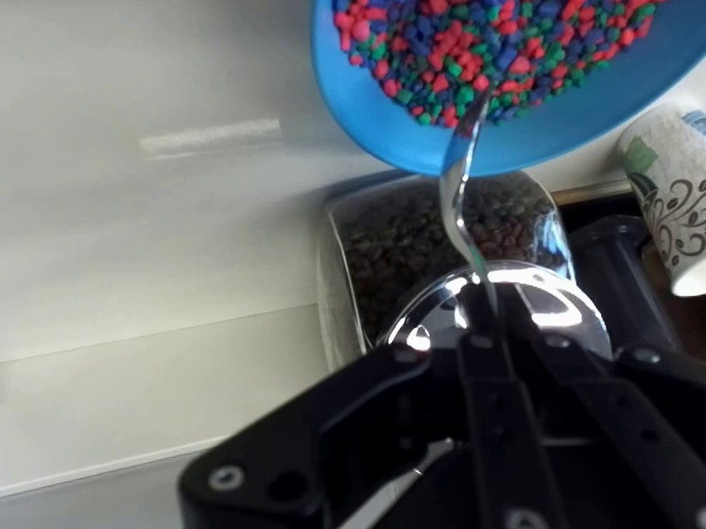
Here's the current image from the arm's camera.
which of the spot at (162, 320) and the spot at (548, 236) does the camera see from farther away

The spot at (162, 320)

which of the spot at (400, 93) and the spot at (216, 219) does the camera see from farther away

The spot at (216, 219)

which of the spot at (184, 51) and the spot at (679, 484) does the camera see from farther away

The spot at (184, 51)

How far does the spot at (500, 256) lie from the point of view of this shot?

Roughly 28.4 centimetres

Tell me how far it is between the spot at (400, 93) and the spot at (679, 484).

Roughly 20.4 centimetres

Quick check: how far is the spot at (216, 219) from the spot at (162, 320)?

Roughly 14.9 centimetres

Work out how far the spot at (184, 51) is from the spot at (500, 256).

Roughly 18.3 centimetres

